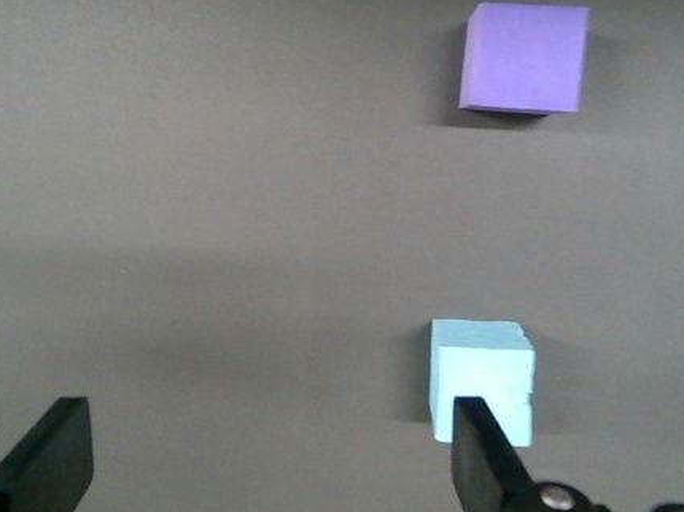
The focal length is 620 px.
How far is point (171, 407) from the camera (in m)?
0.478
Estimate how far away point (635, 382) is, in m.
0.423
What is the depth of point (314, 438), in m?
0.463
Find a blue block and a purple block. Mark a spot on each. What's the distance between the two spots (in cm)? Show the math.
Blue block: at (481, 358), depth ≈ 37.1 cm
Purple block: at (524, 48), depth ≈ 36.0 cm
Offset across the image ≈ 18.6 cm
Depth offset = 37.1 − 36.0 = 1.1 cm
Straight-line distance = √(offset across the image² + depth offset²) = √(18.6² + 1.1²) = 18.6 cm
